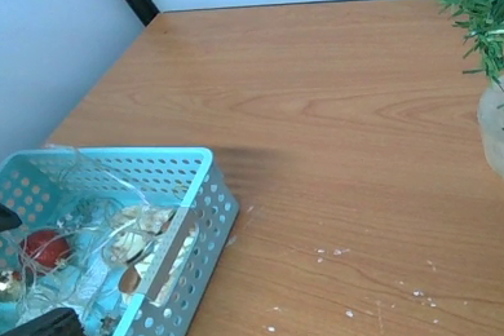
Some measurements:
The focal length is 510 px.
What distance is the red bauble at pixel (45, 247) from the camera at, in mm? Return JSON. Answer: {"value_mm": 525}
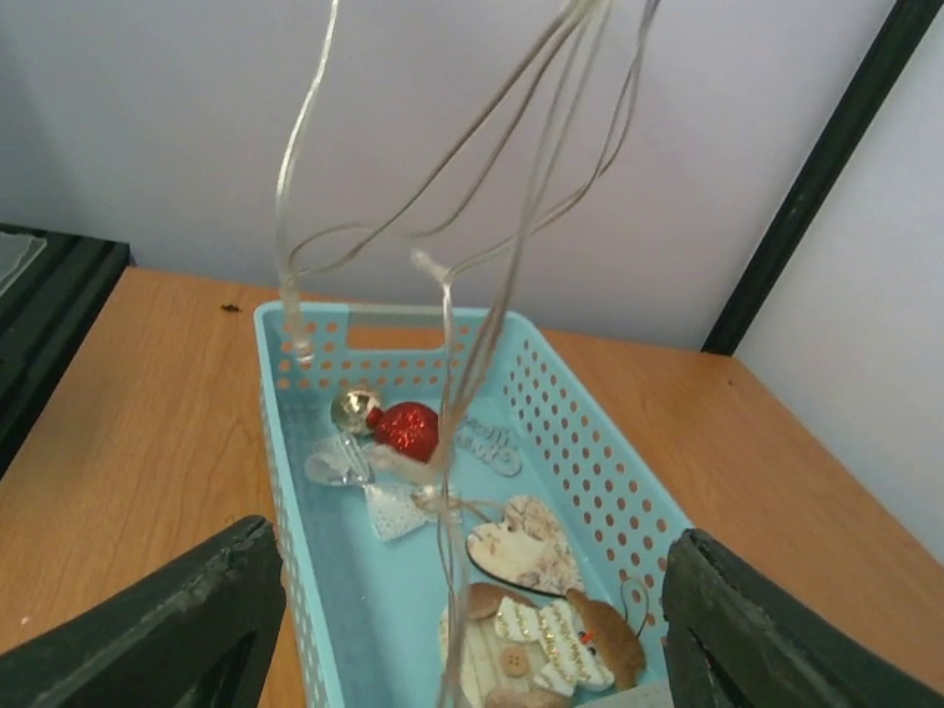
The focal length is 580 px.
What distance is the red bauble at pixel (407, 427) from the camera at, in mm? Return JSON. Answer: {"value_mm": 386}
